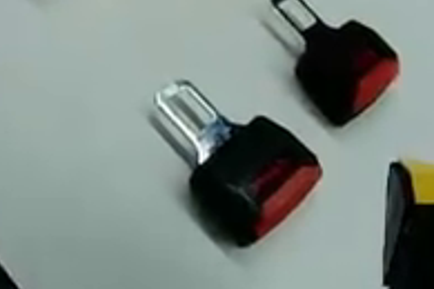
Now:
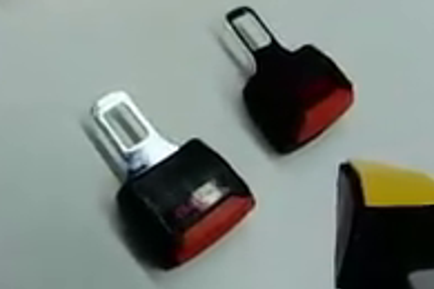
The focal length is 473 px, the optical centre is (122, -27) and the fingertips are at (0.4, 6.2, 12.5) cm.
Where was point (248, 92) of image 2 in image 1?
[300, 70]
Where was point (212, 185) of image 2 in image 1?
[283, 158]
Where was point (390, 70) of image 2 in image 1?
[429, 42]
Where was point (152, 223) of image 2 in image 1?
[230, 199]
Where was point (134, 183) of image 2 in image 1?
[208, 163]
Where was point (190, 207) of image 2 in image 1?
[265, 180]
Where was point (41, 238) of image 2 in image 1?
[117, 228]
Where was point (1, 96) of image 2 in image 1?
[62, 94]
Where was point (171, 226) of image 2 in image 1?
[251, 199]
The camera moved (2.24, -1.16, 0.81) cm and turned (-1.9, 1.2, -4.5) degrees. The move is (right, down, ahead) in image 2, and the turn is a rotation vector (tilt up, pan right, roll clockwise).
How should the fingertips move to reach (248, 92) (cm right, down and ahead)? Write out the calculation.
Match in image 1: (300, 70)
Lens distortion: too large to triangulate
Depth by eye ~ 25.0 cm
Right of the camera ~ 7.0 cm
Down from the camera ~ 6.6 cm
From the fingertips = (right, down, depth) - fingertips = (7.0, 6.6, 25.0) - (0.4, 6.2, 12.5) = (6.6, 0.4, 12.5) cm
If I closed now, would that point be between the fingertips? no
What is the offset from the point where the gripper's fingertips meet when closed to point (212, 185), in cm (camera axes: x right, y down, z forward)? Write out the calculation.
Match in image 1: (283, 158)
Lens distortion: too large to triangulate
Depth by eye ~ 19.4 cm
Right of the camera ~ 4.0 cm
Down from the camera ~ 9.5 cm
From the fingertips = (right, down, depth) - fingertips = (4.0, 9.5, 19.4) - (0.4, 6.2, 12.5) = (3.6, 3.3, 6.9) cm
If I closed now, would that point be between the fingertips? no
